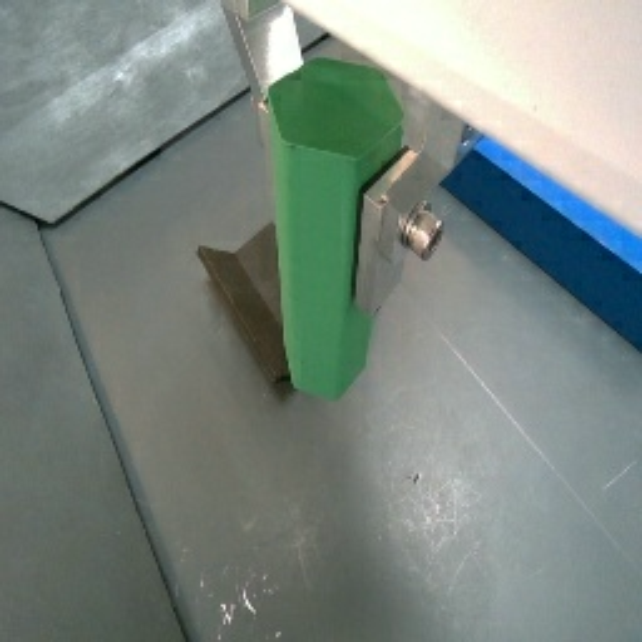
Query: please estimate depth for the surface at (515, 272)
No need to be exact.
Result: Around 33 cm.
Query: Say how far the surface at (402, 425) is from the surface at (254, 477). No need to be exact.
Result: Around 11 cm.
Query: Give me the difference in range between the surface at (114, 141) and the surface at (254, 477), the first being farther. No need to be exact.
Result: Around 13 cm.
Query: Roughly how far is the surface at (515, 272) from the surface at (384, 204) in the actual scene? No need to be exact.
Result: Around 27 cm.
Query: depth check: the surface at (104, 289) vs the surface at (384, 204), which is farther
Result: The surface at (104, 289).
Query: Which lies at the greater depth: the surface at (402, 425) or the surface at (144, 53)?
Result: The surface at (144, 53).
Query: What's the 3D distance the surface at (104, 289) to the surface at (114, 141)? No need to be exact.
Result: Around 13 cm.
